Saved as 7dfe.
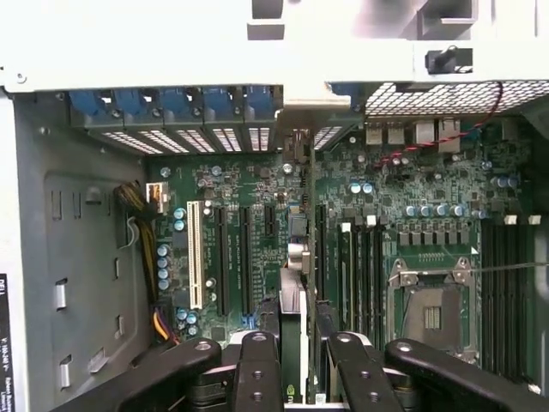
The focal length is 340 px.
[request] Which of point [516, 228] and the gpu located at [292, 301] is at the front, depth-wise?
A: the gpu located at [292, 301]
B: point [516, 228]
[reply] A: the gpu located at [292, 301]
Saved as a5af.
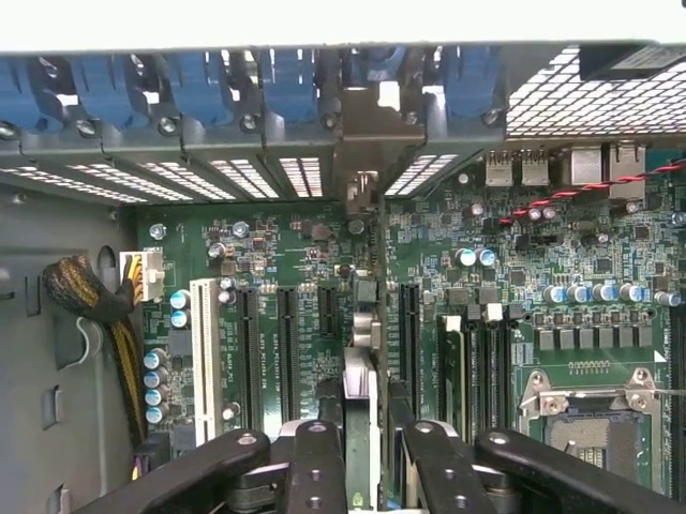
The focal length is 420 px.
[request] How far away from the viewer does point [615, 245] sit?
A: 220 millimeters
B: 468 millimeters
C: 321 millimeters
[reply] A: 220 millimeters
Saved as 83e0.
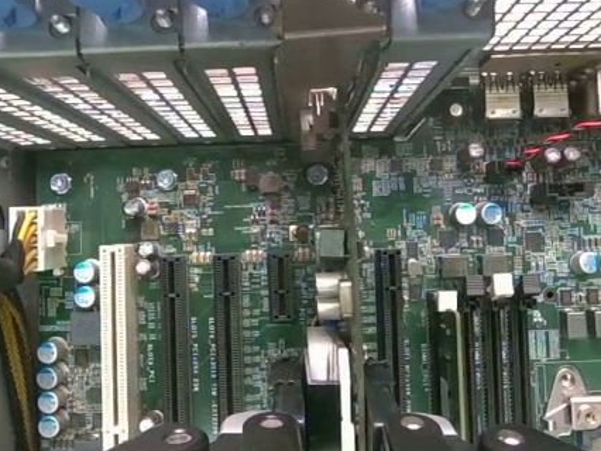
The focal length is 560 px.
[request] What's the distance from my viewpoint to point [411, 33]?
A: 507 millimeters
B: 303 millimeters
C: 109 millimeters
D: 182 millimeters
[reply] C: 109 millimeters
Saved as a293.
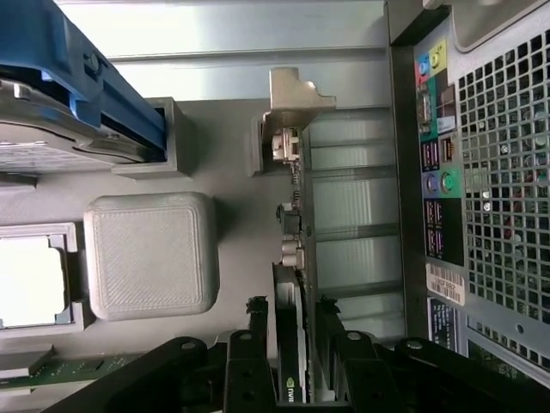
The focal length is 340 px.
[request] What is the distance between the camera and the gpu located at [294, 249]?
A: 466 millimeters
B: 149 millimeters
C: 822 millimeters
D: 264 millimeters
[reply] B: 149 millimeters
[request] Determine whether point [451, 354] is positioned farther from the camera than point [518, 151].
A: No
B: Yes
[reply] A: No
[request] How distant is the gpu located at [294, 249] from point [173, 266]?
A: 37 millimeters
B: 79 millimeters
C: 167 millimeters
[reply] B: 79 millimeters
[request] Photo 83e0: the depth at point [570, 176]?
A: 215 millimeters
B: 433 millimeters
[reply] A: 215 millimeters
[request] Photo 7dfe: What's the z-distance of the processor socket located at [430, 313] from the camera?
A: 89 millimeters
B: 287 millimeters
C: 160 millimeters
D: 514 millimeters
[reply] B: 287 millimeters
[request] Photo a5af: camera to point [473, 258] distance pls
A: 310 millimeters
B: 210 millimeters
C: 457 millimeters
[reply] B: 210 millimeters
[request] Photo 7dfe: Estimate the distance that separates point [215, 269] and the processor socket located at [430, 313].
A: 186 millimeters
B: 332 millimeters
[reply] A: 186 millimeters
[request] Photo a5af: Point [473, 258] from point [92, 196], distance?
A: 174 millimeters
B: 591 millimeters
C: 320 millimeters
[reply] A: 174 millimeters
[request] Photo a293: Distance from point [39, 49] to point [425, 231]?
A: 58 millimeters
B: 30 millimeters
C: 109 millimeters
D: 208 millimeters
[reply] D: 208 millimeters
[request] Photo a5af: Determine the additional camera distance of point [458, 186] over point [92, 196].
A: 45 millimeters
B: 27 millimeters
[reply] A: 45 millimeters
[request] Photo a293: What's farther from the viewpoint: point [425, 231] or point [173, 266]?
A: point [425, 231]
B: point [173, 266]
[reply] A: point [425, 231]
